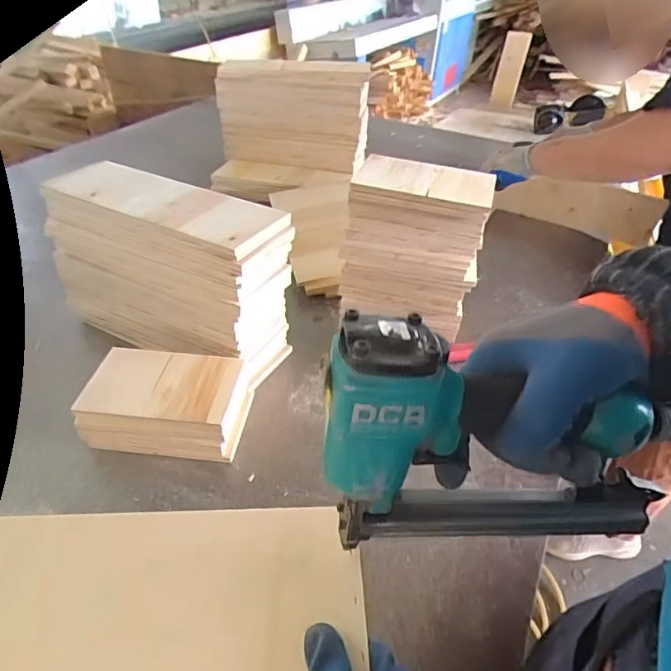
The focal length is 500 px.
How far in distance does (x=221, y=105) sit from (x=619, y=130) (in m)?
0.878

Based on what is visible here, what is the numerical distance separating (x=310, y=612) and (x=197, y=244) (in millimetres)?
438

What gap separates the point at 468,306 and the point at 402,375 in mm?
699

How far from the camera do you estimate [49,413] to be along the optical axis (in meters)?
0.701

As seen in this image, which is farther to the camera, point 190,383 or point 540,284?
point 540,284

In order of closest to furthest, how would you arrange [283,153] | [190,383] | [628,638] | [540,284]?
[628,638], [190,383], [540,284], [283,153]

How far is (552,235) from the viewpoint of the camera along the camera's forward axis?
1154 millimetres

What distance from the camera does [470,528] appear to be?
0.330 metres

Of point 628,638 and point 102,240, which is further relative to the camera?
point 102,240

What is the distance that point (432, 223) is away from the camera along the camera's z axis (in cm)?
67.2

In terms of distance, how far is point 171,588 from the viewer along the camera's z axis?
0.331m

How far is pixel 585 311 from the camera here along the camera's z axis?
0.962 feet

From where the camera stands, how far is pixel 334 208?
1.085 meters

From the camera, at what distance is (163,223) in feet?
2.079

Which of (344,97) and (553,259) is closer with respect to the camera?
(553,259)

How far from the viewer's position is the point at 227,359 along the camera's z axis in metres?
0.681

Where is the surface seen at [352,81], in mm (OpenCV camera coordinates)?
(39, -591, 1167)

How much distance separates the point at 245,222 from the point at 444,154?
1.185 m

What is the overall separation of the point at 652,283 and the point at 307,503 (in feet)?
1.480

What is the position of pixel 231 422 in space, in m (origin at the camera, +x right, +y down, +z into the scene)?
(-0.127, 0.107, 0.616)

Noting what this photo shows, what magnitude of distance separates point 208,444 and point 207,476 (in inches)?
1.52

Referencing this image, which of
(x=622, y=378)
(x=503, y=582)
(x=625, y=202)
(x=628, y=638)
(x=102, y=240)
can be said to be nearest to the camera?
(x=622, y=378)

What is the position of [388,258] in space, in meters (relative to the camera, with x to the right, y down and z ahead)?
(0.076, -0.111, 0.719)
